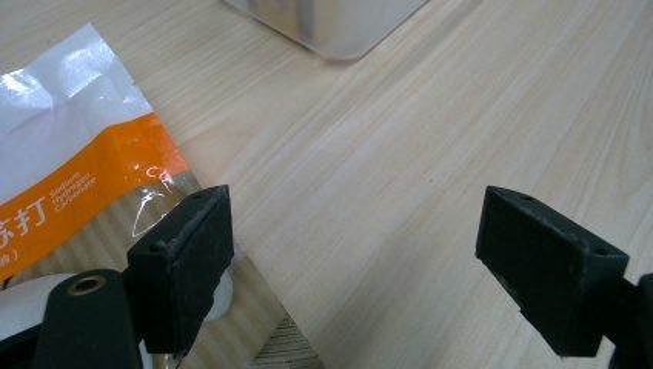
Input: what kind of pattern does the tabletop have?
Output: light wood grain
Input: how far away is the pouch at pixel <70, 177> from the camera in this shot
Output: Close to 142 millimetres.
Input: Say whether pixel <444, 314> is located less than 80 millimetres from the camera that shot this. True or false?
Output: False
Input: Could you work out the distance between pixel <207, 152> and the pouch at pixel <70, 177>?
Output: Just about 60 millimetres.
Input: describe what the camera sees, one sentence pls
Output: A gripper's dark jaws are open over a pale wooden surface, with a white and orange plastic packet on the left and part of a translucent container at the top.
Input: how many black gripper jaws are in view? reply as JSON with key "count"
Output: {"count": 2}
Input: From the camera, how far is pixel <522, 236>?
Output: Close to 78 millimetres.
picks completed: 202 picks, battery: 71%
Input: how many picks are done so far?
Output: 202 picks
